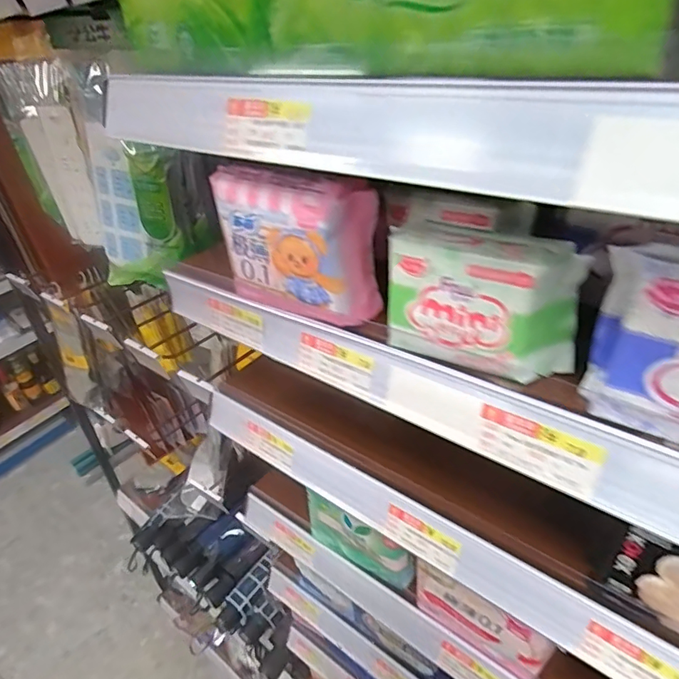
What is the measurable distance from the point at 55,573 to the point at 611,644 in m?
2.151

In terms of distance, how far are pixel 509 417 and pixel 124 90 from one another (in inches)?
12.69

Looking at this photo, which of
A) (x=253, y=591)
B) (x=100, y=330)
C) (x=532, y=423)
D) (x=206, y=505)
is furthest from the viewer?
(x=206, y=505)

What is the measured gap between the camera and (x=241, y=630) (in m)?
0.949

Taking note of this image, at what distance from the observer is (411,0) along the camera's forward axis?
7.88 inches

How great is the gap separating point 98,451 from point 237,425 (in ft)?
3.475

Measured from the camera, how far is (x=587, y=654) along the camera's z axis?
32.0 cm

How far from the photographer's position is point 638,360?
218 mm

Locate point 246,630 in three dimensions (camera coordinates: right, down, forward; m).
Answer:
(-0.181, 0.566, 0.945)

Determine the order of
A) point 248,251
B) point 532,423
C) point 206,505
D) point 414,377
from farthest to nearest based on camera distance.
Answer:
1. point 206,505
2. point 248,251
3. point 414,377
4. point 532,423

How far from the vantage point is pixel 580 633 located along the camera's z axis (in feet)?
1.050

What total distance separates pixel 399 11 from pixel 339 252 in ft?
0.409

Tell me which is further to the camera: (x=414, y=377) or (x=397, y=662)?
(x=397, y=662)

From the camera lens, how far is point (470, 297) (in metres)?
0.252

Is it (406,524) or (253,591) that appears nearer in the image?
(406,524)

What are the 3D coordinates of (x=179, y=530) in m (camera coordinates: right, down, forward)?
(-0.374, 0.445, 1.135)

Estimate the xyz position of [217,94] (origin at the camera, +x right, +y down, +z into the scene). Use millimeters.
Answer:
(-70, -139, 277)

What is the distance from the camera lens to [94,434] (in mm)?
1335

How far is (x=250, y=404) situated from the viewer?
19.76 inches

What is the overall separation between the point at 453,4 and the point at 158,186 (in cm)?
46.2

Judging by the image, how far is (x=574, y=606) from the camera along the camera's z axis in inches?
12.66

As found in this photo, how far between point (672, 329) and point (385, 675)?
60.7 cm

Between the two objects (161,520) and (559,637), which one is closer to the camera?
(559,637)
